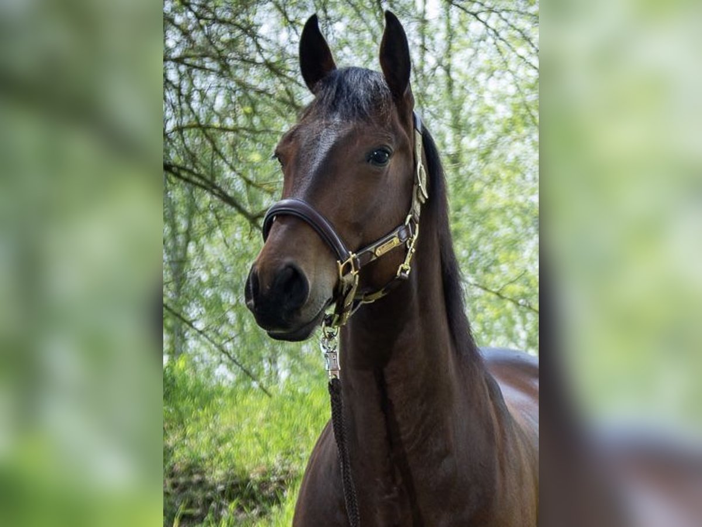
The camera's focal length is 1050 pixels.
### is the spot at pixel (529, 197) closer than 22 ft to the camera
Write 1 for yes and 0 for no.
1

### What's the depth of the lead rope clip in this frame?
7.1 ft

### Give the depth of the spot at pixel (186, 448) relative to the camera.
9.5 ft

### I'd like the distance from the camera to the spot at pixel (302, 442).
9.5 ft

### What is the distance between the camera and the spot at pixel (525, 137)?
8.8 ft

